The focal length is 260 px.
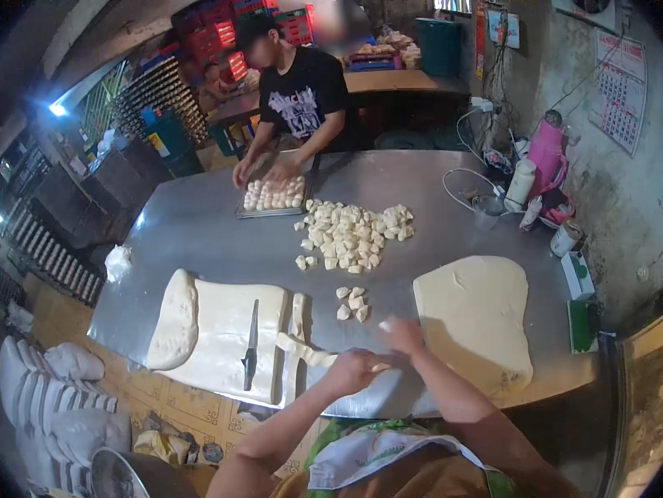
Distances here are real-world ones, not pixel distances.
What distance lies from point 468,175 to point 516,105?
0.491 metres

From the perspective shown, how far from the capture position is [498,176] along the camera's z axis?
3.296ft

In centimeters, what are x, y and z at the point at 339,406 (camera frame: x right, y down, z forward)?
(2.1, 43.7, 61.4)

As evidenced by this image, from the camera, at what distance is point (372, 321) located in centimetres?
73.0

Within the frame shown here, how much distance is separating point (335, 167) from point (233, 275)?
78.5 cm

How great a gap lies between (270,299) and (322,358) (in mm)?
264

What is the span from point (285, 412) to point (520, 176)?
1.067 m

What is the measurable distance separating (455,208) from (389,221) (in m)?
0.361

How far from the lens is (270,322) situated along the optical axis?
29.85 inches

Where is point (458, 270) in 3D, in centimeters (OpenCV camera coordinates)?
(39.7, 6.7, 72.5)

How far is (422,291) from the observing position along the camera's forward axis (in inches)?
29.06

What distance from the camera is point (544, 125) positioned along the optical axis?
2.415 ft

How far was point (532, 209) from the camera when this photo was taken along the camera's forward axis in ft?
2.390

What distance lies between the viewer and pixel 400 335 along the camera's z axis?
55.3 cm

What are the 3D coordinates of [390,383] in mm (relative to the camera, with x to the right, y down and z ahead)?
(159, 363, 609)

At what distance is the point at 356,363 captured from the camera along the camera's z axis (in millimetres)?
425

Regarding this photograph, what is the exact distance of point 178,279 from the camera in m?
0.885
